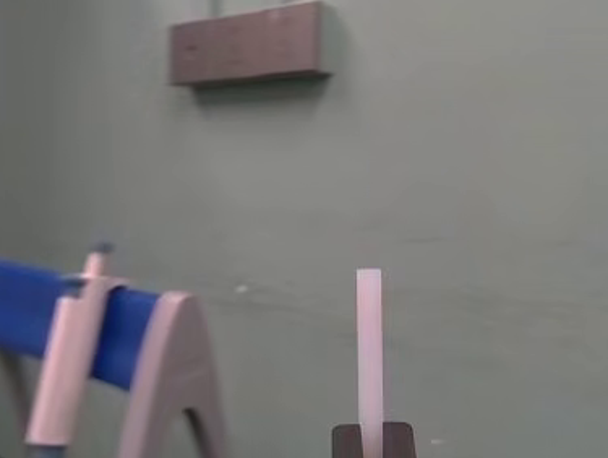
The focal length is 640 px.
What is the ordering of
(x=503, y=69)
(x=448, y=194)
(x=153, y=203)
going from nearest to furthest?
(x=503, y=69) → (x=448, y=194) → (x=153, y=203)

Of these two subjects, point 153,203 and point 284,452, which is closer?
point 284,452

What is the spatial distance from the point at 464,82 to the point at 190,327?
42.5 centimetres

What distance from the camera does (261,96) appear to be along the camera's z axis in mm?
869

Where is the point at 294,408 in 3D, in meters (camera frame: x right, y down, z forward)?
(-0.012, 0.239, 0.862)

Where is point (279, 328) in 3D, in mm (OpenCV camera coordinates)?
(-32, 134, 869)

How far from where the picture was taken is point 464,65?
27.40 inches

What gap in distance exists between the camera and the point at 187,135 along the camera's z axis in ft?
3.135

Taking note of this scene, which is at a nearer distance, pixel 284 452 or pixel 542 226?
pixel 542 226

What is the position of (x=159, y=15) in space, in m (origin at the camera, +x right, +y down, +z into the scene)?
(-0.221, -0.327, 0.978)

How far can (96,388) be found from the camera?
1103mm

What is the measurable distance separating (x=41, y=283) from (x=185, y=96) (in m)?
0.478

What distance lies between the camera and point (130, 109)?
102.7 cm

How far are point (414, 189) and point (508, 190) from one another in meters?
0.112

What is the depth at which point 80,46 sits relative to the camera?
109.6 centimetres

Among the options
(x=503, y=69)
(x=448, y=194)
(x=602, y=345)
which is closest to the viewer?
(x=602, y=345)

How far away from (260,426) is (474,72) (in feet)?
1.809

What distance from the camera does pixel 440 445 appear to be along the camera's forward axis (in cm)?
73.7

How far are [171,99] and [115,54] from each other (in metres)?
0.153

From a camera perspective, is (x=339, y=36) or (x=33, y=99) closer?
(x=339, y=36)

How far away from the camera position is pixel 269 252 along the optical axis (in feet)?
2.864

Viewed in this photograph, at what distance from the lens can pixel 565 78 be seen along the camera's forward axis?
24.98 inches

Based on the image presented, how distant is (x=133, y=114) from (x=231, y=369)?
1.409 ft
